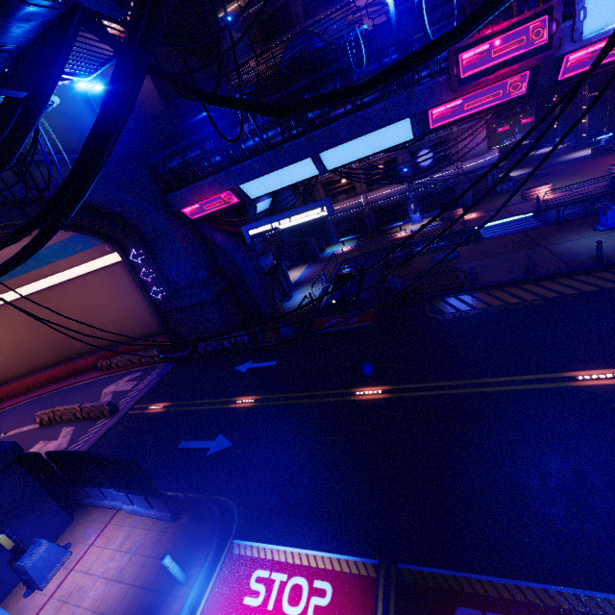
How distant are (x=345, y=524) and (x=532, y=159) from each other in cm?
5428

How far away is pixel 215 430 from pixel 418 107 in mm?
17183

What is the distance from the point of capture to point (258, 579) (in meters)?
7.98

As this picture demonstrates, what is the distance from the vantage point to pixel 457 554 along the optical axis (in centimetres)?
706

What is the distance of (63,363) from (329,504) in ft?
93.3

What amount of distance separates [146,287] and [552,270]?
25.4 meters

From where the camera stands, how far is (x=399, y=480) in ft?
29.7

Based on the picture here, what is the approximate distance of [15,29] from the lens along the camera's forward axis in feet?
8.39

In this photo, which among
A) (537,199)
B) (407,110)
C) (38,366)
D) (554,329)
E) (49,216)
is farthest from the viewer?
(38,366)

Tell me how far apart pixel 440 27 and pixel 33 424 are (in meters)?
32.6

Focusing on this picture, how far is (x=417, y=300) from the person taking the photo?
1856cm

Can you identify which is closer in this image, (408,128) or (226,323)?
(408,128)

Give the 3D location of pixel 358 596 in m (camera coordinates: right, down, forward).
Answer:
(1.17, 6.57, 6.99)

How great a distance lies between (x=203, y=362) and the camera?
20.9 m

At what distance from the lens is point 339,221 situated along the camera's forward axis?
38.0 m

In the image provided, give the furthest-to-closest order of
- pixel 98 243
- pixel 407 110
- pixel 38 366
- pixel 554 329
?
pixel 38 366, pixel 98 243, pixel 407 110, pixel 554 329

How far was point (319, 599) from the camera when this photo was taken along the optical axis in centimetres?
719

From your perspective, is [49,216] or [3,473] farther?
[3,473]

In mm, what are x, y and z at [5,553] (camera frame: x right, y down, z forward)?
(-9736, 7910, 9906)

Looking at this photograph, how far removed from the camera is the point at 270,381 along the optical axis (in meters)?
16.0

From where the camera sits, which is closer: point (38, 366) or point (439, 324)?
point (439, 324)

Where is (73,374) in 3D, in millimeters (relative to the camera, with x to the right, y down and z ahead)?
(-20724, 5915, 27234)

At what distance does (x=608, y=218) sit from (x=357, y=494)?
69.2ft
